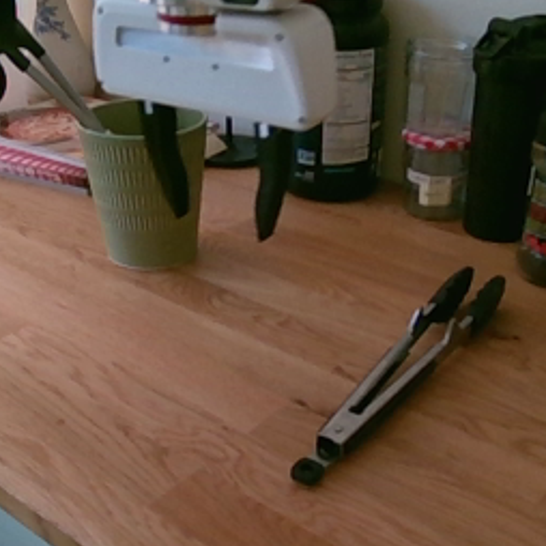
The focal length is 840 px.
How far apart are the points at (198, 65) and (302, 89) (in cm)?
8.9
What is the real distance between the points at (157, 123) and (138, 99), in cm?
2.4
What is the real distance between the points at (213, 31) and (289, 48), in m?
0.07
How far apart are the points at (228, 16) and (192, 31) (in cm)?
4.5
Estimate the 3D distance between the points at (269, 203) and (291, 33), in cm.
13.9
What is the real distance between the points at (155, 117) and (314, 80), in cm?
15.1
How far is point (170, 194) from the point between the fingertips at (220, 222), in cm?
4.6
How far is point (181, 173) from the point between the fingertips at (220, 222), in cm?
5.2
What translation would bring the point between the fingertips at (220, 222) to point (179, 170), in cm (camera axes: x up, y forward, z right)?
4.2, 0.3, -3.3
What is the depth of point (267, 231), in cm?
65.0
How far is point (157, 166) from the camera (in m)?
0.67
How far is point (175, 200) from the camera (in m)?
0.69
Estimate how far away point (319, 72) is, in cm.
55.6
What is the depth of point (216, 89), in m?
0.59
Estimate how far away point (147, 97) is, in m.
0.64
